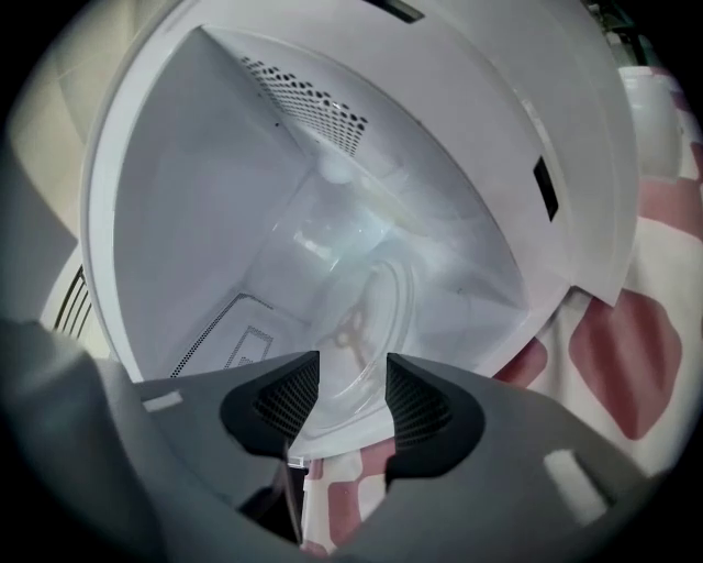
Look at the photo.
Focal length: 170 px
I need the actual distance from the surface at column 291, row 338 to the surface at column 341, row 419, not the on-screen one. Measure in mm. 219 mm
What's the distance from my viewpoint to the surface at column 266, row 267? Measure in mm. 334 mm
how far away is the surface at column 290, row 275 from the camera in this shot
Measure in mm. 352 mm
For this image, determine the depth of the surface at column 302, row 244. Measure in mm. 345 mm
I'd like the distance from the camera to the surface at column 341, row 419. Measure in mm. 151 mm
what is distance of the surface at column 291, row 338 to the camera
Measure in mm. 333 mm
What's the length of the vector from the surface at column 302, row 244 to the surface at column 290, row 275? Measure in mm. 73 mm
What is the depth value of the surface at column 299, row 271? Measure in mm. 356 mm
